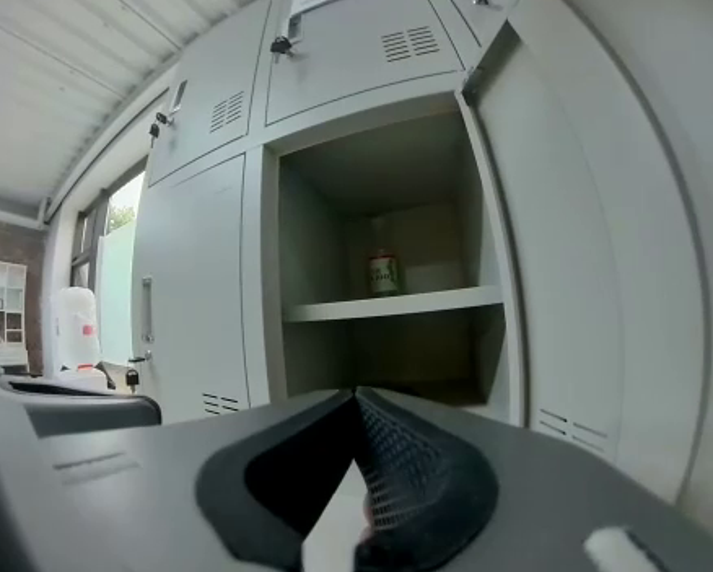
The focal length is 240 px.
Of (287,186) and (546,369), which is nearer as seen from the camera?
(546,369)

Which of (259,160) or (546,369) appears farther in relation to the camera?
(259,160)

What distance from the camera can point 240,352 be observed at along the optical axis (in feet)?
0.87

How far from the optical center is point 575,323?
0.13 meters

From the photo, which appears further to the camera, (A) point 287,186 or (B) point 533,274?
(A) point 287,186

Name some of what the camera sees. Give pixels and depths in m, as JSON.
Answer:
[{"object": "small container", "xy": [384, 276], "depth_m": 0.546}]

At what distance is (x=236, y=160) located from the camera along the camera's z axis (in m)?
0.29

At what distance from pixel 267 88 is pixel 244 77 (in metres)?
0.08

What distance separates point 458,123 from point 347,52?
0.572 ft

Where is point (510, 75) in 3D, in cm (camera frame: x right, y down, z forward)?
(12.5, -16.6, 13.8)

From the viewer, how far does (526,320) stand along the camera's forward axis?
0.587 feet

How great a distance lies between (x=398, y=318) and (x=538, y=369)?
17.69 inches

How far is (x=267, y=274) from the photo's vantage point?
271mm

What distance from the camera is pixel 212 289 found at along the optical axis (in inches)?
11.20

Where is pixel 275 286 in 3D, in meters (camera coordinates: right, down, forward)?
(-0.094, 0.001, 0.280)

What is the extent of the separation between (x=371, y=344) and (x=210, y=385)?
0.42 meters

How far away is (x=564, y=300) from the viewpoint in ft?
0.46

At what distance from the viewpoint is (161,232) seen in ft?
1.08
